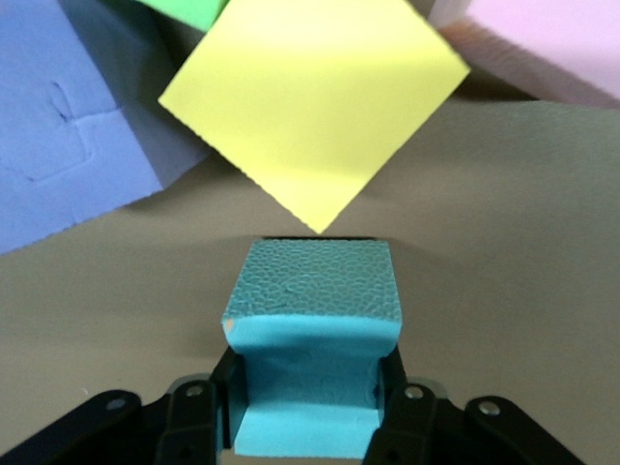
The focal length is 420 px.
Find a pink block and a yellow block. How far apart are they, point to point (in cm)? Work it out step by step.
Pink block: pixel (578, 20), depth ≈ 10.8 cm
Yellow block: pixel (313, 80), depth ≈ 11.3 cm
Difference across the image ≈ 7.1 cm
Depth difference = 11.3 - 10.8 = 0.5 cm
Straight-line distance = sqrt(difference across the image^2 + depth difference^2) = sqrt(7.1^2 + 0.5^2) = 7.1 cm
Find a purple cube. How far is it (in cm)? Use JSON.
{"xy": [60, 155], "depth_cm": 11.8}
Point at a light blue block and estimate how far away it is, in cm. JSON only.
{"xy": [313, 319], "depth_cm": 13.5}
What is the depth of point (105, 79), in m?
0.113
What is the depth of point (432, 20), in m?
0.154
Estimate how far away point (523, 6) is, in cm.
10.7
